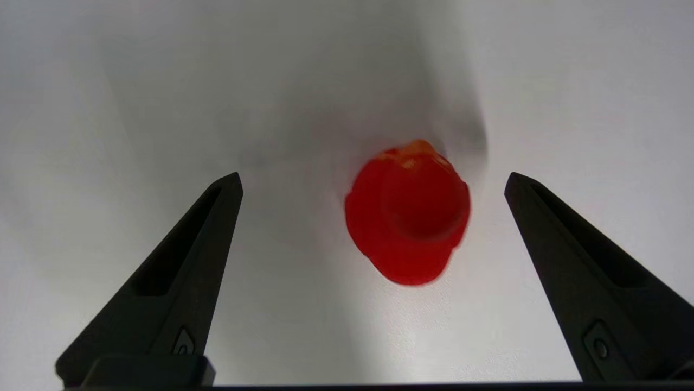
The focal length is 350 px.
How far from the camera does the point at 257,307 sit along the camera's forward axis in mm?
143

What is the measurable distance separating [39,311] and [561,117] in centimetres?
22.1

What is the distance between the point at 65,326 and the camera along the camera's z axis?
0.445 feet

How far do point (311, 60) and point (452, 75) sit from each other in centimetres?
5.4

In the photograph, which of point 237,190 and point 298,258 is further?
point 298,258

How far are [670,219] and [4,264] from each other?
27.5cm

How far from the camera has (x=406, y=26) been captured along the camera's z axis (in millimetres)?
129

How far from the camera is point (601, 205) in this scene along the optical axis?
0.152 metres

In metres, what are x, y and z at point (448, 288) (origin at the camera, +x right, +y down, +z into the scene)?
(0.042, 0.038, 0.151)

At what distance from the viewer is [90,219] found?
0.424ft

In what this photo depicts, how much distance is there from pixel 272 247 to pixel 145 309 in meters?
0.070

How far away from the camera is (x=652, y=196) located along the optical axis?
0.504 feet

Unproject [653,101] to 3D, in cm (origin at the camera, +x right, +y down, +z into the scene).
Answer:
(12.6, -4.1, 14.5)

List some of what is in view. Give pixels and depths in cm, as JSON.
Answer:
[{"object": "duck", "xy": [407, 214], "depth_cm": 10.1}, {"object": "white table", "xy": [135, 98], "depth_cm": 12.4}]

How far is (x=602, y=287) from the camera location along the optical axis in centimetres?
7.4

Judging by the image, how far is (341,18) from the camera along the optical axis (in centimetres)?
12.6

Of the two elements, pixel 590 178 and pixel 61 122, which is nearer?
pixel 61 122
